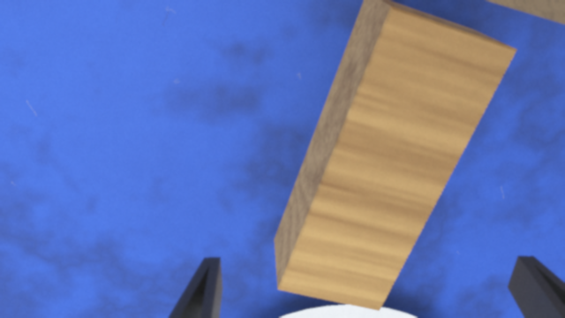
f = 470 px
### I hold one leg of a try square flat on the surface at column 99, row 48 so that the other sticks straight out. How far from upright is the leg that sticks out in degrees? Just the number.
0

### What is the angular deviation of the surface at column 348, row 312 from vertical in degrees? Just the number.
64

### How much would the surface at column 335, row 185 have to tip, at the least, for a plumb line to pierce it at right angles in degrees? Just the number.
0

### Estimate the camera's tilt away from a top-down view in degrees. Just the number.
26

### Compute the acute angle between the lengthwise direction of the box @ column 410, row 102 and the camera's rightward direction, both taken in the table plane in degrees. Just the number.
72

